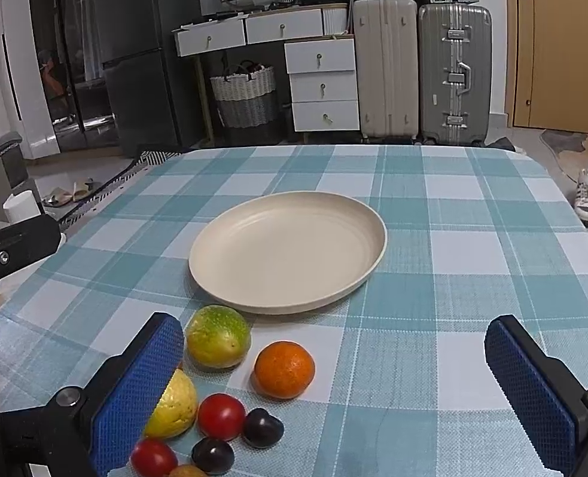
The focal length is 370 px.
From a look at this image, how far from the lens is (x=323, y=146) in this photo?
0.724 metres

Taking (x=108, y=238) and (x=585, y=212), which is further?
(x=585, y=212)

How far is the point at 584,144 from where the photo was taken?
213.5 centimetres

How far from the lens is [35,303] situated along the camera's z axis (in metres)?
0.402

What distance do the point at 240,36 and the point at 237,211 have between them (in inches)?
81.00

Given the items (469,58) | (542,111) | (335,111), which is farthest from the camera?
(542,111)

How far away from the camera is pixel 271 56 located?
2321 millimetres

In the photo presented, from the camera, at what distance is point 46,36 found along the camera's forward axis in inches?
108.59

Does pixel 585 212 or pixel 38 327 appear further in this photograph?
pixel 585 212

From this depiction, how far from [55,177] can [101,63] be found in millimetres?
1109

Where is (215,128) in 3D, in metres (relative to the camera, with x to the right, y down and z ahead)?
(-0.648, -0.877, 2.844)

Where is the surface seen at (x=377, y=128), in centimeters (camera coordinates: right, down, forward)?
(50.7, -67.2, 214.1)

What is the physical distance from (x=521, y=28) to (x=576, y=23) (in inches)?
21.27

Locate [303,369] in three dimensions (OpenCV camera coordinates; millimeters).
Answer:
(6, 99, 264)

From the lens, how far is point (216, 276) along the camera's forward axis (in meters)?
0.408

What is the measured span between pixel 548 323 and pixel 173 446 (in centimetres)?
34.5

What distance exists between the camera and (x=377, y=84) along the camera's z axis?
1987mm

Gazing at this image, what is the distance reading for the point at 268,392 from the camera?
0.262 metres

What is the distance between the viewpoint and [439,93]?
189.1 cm

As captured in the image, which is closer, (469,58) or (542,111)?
(469,58)

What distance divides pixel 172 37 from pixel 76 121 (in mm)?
1557

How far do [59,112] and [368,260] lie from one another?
158.81 inches

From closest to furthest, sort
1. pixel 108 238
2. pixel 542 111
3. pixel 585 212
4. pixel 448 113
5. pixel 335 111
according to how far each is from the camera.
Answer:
pixel 108 238
pixel 585 212
pixel 448 113
pixel 335 111
pixel 542 111
